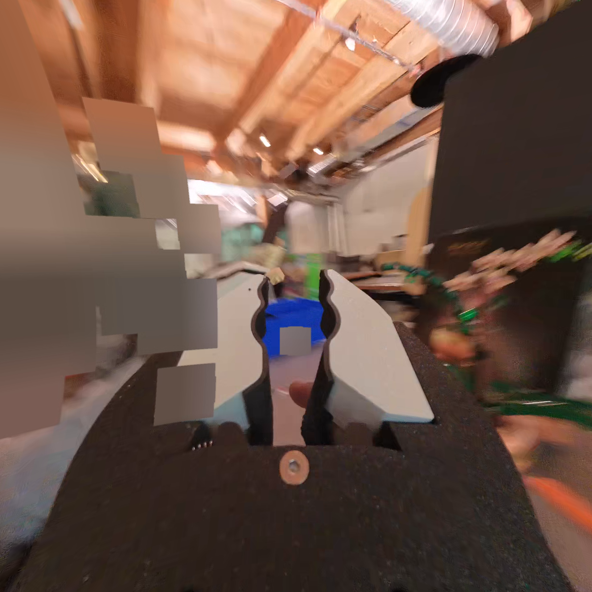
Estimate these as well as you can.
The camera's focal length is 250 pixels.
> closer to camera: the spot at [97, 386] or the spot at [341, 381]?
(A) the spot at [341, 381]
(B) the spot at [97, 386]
A
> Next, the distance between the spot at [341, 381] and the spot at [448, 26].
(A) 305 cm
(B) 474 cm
A
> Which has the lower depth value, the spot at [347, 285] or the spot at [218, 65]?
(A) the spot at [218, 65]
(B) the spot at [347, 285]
B
